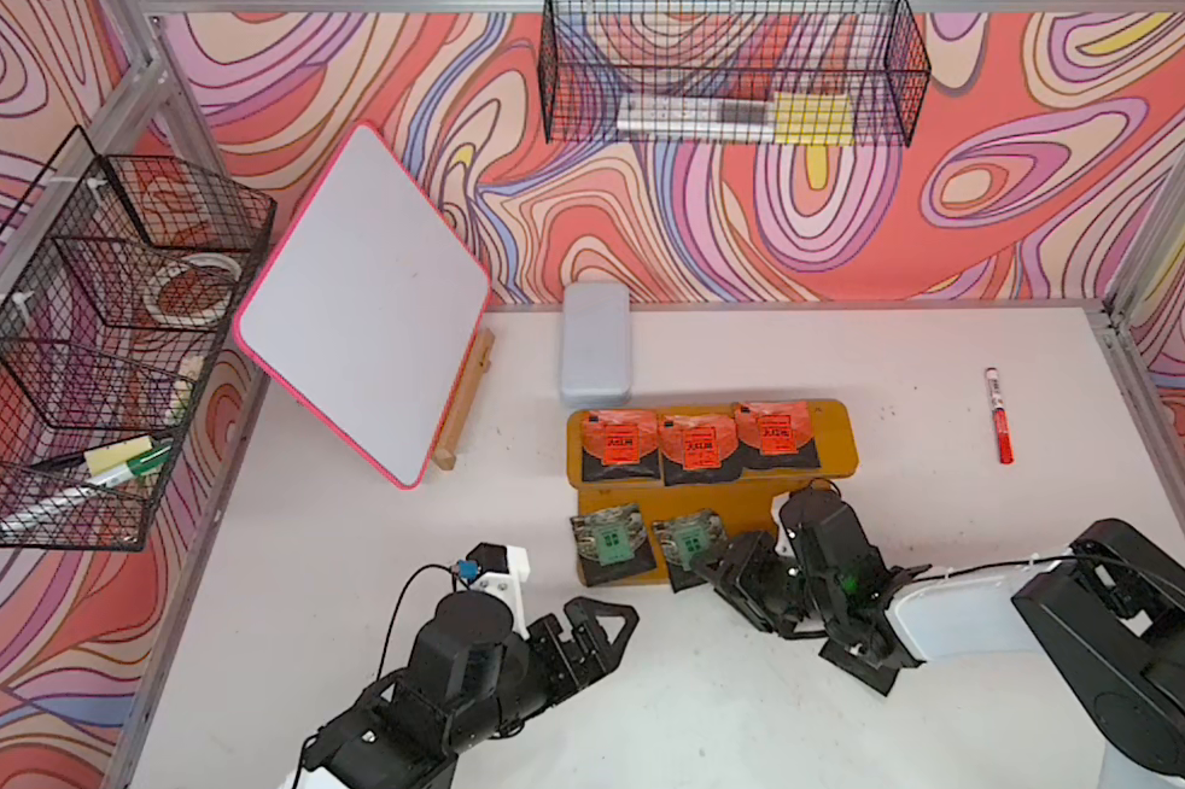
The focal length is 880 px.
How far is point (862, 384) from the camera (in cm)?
114.2
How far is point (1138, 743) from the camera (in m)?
0.51
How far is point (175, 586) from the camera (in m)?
1.01
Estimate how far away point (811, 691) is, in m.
0.88
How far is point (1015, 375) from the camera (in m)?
1.14
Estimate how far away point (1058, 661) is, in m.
0.53
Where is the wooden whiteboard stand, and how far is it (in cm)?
(467, 405), 105.4 cm
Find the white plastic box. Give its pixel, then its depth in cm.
(597, 315), 119.3 cm
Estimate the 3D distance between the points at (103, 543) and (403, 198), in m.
0.54
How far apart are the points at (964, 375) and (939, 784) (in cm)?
51.7
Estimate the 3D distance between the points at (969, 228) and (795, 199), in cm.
24.2
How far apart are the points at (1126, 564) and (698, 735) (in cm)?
46.4
